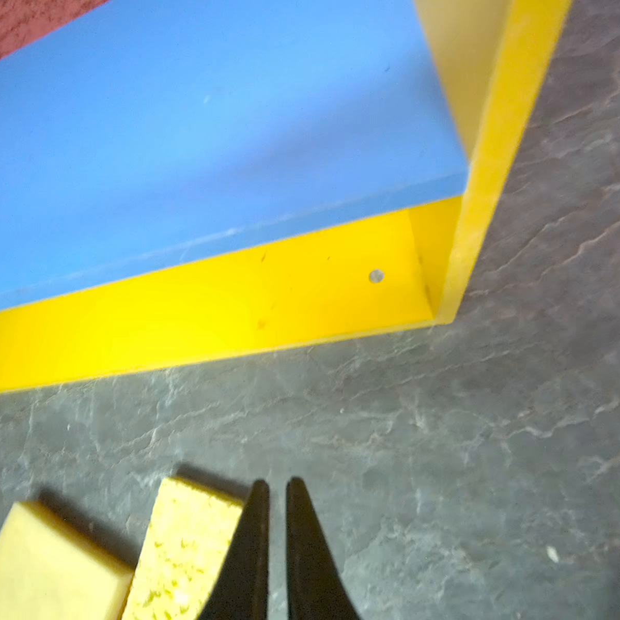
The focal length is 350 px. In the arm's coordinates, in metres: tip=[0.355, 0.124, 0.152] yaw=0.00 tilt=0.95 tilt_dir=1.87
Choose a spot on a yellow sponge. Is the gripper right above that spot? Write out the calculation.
Yellow sponge: at (49, 575)
Where the gripper would land: (354, 482)
Offset right in the picture ≈ -0.211 m
Offset up in the picture ≈ -0.056 m
Picture right, in the arm's axes = (cos(yaw), sin(yaw)) = (cos(0.00), sin(0.00)) = (1.000, 0.000)
Picture up, in the arm's axes = (-sin(yaw), cos(yaw)) = (0.000, 1.000)
Move = offset right * picture right + offset up * picture up = -0.211 * (1.000, 0.000) + (-0.056) * (0.000, 1.000) = (-0.211, -0.056) m
New position = tip + move = (0.355, 0.124) + (-0.211, -0.056) = (0.144, 0.068) m
Length of the move = sqrt((-0.211)^2 + (-0.056)^2) = 0.218 m
Lined up (within 0.02 m)? 0.218 >= 0.02, so no
